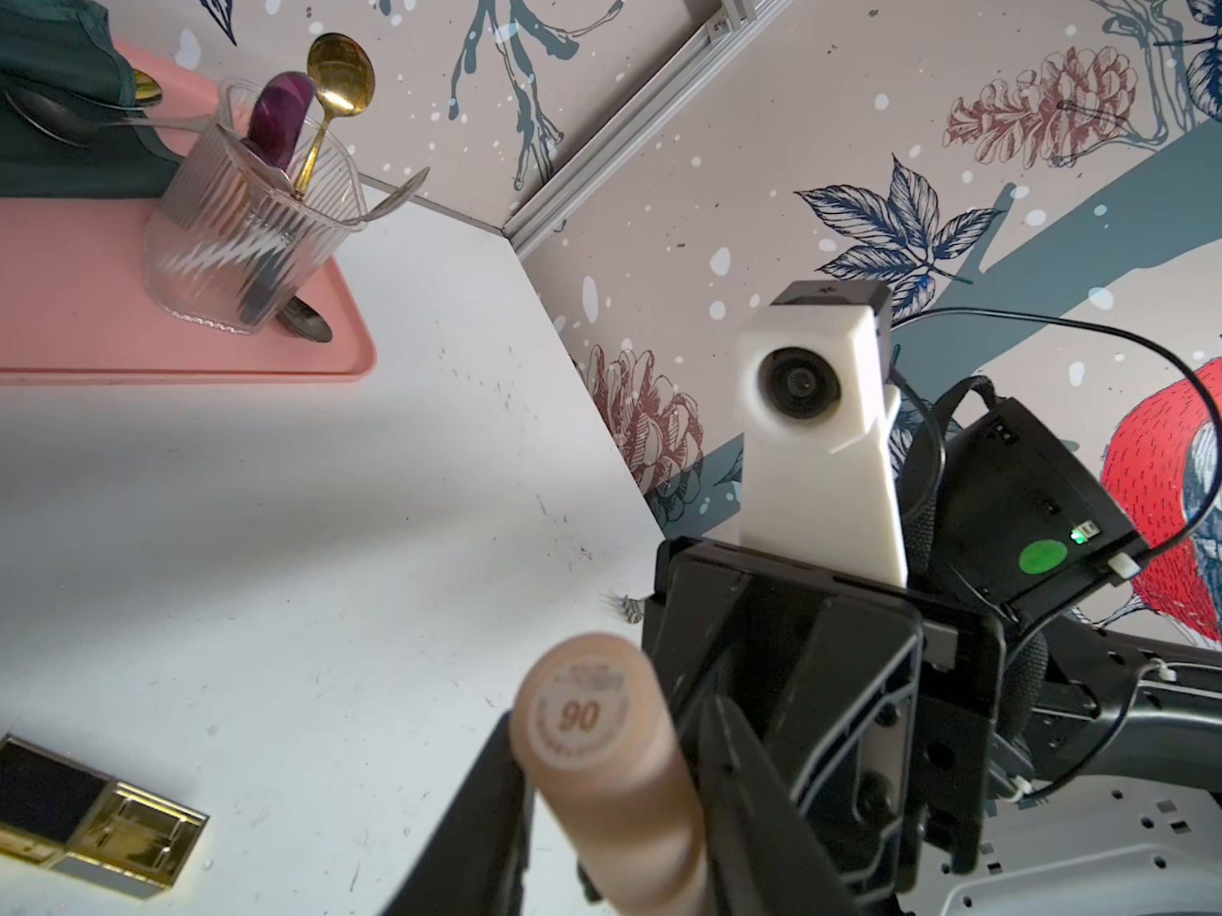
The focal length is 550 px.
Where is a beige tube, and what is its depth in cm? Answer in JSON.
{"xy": [594, 744], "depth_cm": 7.0}
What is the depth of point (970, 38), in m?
0.61
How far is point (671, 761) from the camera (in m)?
0.07
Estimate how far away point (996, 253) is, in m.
0.62
